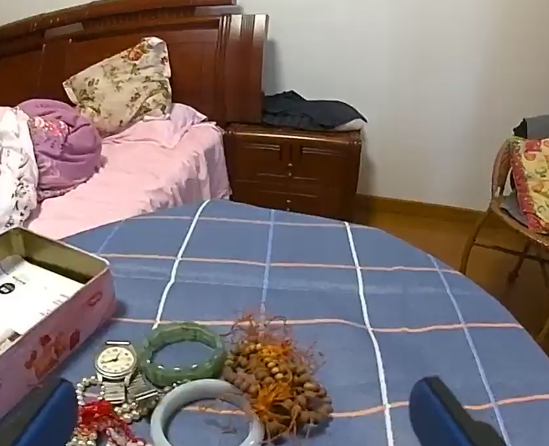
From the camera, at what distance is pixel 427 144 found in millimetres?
1845

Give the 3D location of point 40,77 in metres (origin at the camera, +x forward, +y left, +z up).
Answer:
(1.653, 1.135, 0.761)

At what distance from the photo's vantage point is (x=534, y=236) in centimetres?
98.5

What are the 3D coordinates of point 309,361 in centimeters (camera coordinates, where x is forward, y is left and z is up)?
(28.9, -2.8, -10.3)

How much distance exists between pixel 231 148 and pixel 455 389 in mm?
1403

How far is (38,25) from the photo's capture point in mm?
1628

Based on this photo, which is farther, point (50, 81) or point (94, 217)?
point (50, 81)

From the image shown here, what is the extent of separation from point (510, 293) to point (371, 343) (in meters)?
1.40

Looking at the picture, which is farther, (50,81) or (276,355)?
(50,81)

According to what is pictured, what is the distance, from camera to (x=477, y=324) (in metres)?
0.32

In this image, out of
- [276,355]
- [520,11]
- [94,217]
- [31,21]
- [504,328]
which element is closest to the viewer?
[276,355]

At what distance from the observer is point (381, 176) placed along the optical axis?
1946 mm

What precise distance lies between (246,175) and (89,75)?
0.81 meters

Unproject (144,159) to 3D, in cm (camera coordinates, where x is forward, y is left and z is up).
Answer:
(121.7, 41.0, 20.9)

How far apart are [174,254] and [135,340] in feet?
0.40

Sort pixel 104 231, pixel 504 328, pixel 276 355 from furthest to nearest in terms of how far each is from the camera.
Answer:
pixel 104 231 > pixel 504 328 > pixel 276 355

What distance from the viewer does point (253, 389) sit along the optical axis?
0.23m

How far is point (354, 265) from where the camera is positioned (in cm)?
40.9

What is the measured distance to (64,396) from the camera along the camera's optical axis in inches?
3.29

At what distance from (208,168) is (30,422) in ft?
4.36

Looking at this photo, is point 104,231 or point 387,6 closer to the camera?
point 104,231

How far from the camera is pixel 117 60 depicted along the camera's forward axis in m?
1.49

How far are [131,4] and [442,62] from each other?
4.759 feet
